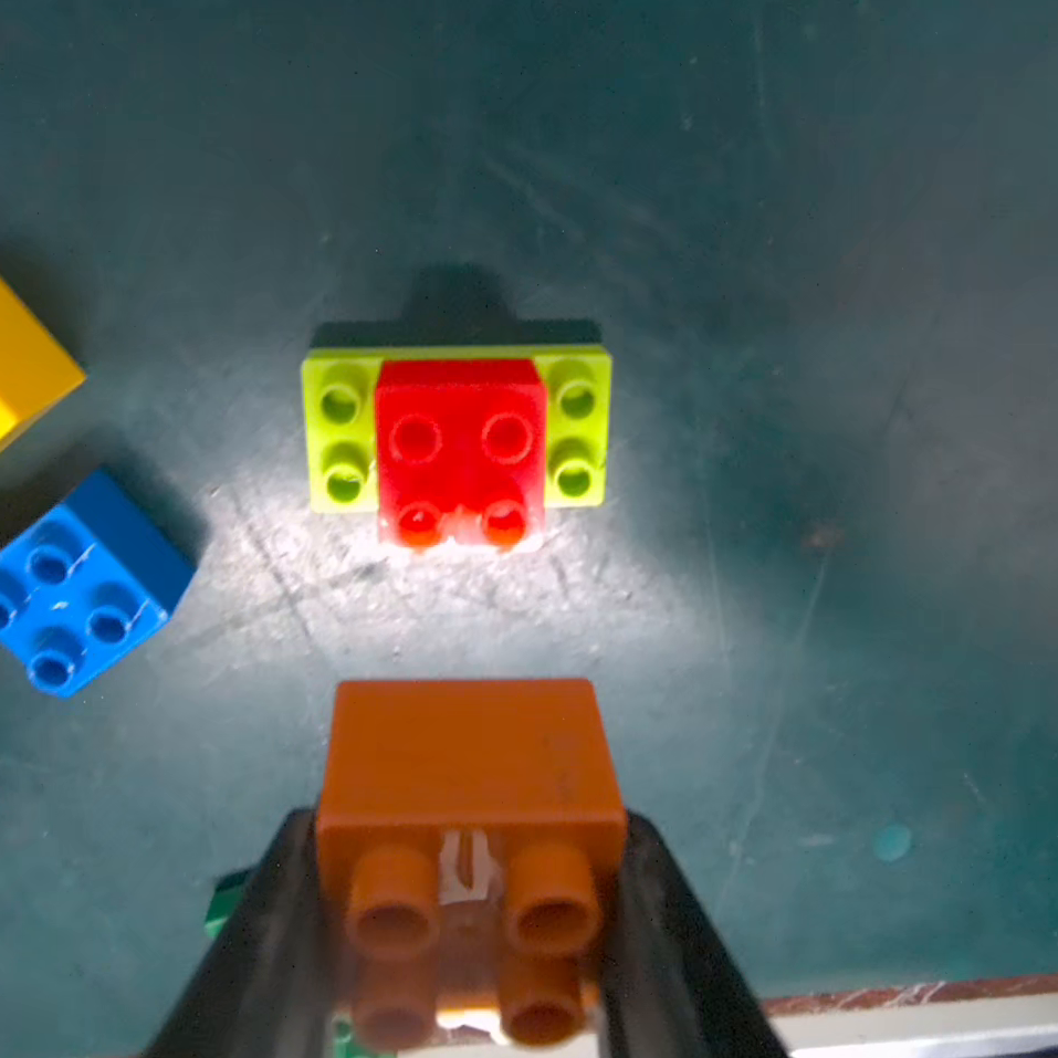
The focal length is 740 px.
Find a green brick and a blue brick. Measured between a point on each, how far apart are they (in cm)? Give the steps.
Green brick: at (574, 368), depth ≈ 14.7 cm
Blue brick: at (80, 589), depth ≈ 15.1 cm
Difference in the image plane ≈ 10.8 cm
Depth difference = 15.1 - 14.7 = 0.4 cm
Straight-line distance = sqrt(difference in the image plane^2 + depth difference^2) = sqrt(10.8^2 + 0.4^2) = 10.8 cm
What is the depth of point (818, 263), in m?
0.154
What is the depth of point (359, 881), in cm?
7.4
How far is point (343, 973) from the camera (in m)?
0.079
